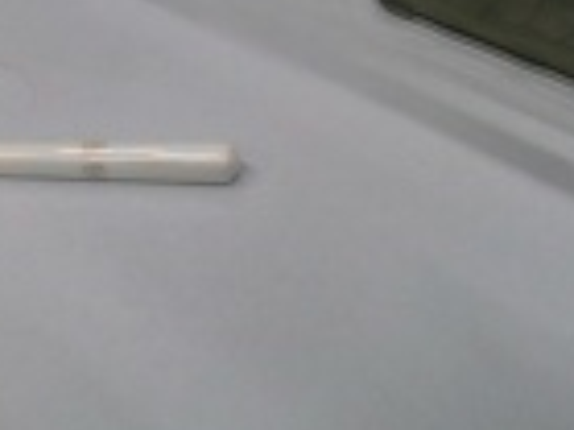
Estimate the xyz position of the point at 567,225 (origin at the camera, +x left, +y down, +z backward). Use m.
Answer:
(-0.056, 0.002, -0.197)

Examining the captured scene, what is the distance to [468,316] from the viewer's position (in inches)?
7.19

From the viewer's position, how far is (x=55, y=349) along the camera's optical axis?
0.177 m

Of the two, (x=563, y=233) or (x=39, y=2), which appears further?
(x=39, y=2)

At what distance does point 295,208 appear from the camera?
0.657 feet

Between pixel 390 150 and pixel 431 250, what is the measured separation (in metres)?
0.029

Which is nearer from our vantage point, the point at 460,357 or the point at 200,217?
the point at 460,357

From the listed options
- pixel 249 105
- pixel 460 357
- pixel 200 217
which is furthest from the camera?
pixel 249 105

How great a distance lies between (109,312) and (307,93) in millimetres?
76

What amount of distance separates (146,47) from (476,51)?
84 mm

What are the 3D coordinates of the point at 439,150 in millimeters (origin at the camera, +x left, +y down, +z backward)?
(-33, -15, -211)

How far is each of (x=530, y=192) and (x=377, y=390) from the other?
0.194ft

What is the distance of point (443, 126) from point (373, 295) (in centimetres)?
5.1

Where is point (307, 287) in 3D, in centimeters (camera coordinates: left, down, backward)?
(-0.3, 1.4, -18.7)

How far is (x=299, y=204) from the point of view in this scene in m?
0.201

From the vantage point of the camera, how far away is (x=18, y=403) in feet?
0.555

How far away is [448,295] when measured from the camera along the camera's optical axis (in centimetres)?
18.6

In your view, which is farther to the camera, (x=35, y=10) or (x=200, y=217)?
(x=35, y=10)

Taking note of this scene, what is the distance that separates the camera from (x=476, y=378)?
17.5 centimetres

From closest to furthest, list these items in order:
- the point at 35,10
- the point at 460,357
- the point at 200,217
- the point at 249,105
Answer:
the point at 460,357 < the point at 200,217 < the point at 249,105 < the point at 35,10

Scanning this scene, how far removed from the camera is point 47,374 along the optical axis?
173mm

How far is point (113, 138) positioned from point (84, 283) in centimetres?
4.3

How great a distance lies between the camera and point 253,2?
247mm
